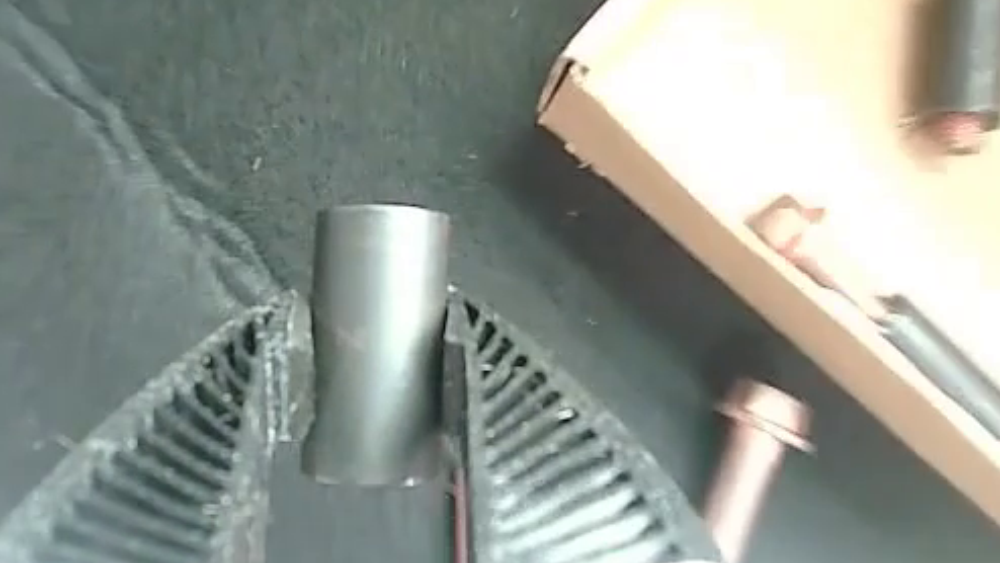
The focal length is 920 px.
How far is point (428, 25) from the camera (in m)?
0.244
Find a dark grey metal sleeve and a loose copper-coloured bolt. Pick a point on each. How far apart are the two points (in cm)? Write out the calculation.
Dark grey metal sleeve: pixel (379, 357), depth ≈ 12.5 cm
Loose copper-coloured bolt: pixel (754, 468), depth ≈ 21.1 cm
Difference in the image plane ≈ 9.4 cm
Depth difference = 21.1 - 12.5 = 8.6 cm
Distance = sqrt(difference in the image plane^2 + depth difference^2) = sqrt(9.4^2 + 8.6^2) = 12.7 cm
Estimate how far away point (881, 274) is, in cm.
22.2
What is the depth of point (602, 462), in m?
0.097
